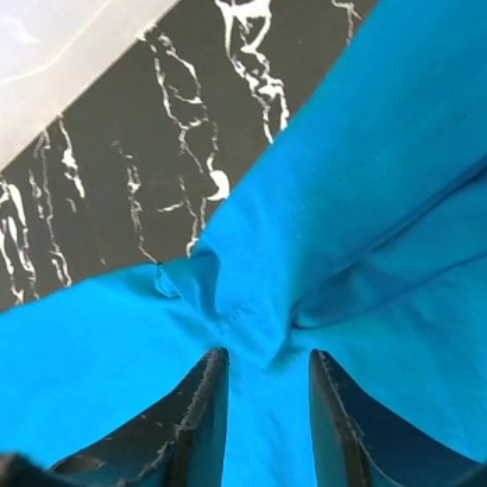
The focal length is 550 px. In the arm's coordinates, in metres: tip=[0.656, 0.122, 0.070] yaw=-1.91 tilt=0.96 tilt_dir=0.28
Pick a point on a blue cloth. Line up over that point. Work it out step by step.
Blue cloth: pixel (473, 221)
Where the gripper would land: (346, 336)
Gap right in the image ~ 0.040 m
Gap up in the image ~ 0.037 m
Image right, in the arm's axes = (cos(yaw), sin(yaw)) = (cos(-1.91), sin(-1.91)) = (-0.333, -0.943)
Image up, in the arm's axes = (-sin(yaw), cos(yaw)) = (0.943, -0.333)
Move = gap right * image right + gap up * image up = 0.040 * (-0.333, -0.943) + 0.037 * (0.943, -0.333) = (0.022, -0.050) m
New position = tip + move = (0.656, 0.122) + (0.022, -0.050) = (0.678, 0.072) m
Length of the move = sqrt(0.022**2 + (-0.050)**2) = 0.055 m
Lined up to begin with (within 0.02 m)? 0.055 >= 0.02, so no
